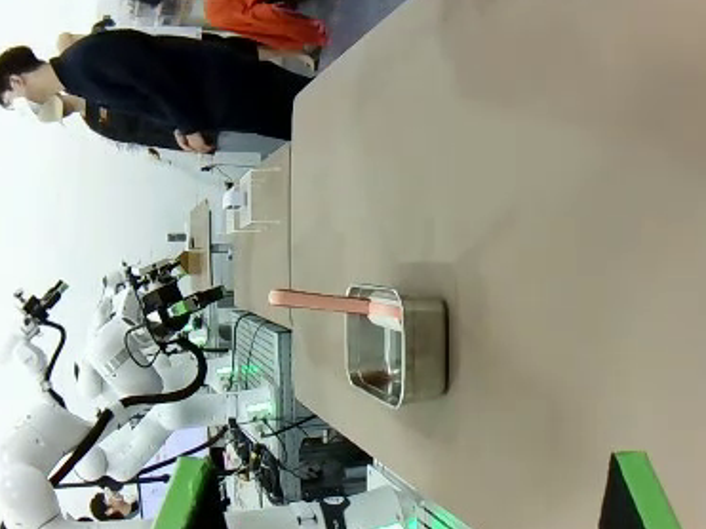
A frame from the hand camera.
the spot at pixel (295,42) vs the spot at pixel (602,368) closest ... The spot at pixel (602,368)
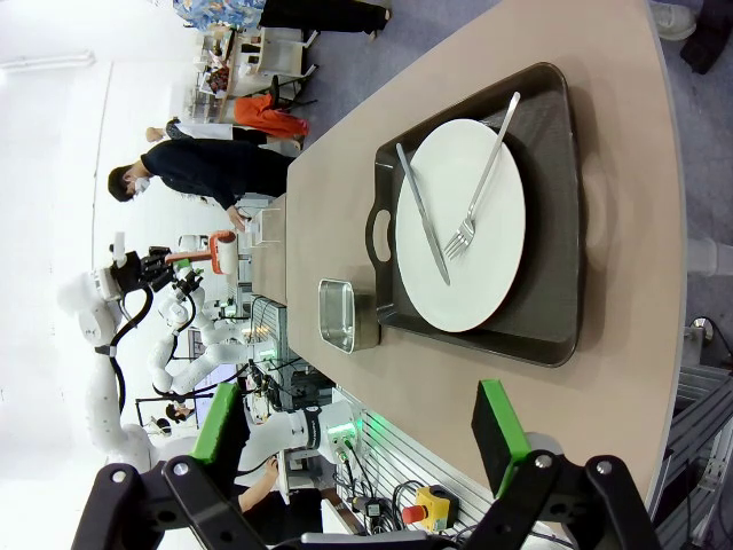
the spot at pixel (646,406) vs the spot at pixel (32,190) closest ... The spot at pixel (646,406)
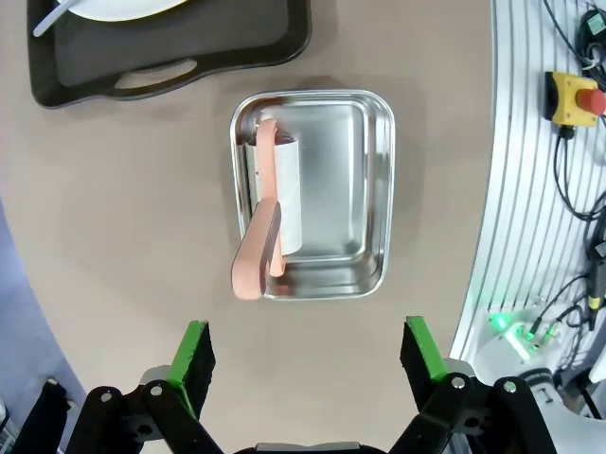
the spot at pixel (203,419) vs the spot at pixel (239,152) closest ... The spot at pixel (239,152)
